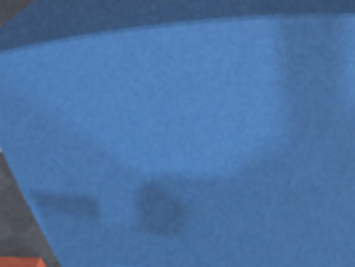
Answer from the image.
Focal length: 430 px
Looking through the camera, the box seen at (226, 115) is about 5 inches away.
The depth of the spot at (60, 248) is 6 inches.
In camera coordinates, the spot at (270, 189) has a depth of 5 inches.
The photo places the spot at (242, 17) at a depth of 4 inches.
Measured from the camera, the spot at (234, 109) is 5 inches away.
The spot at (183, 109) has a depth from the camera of 5 inches.
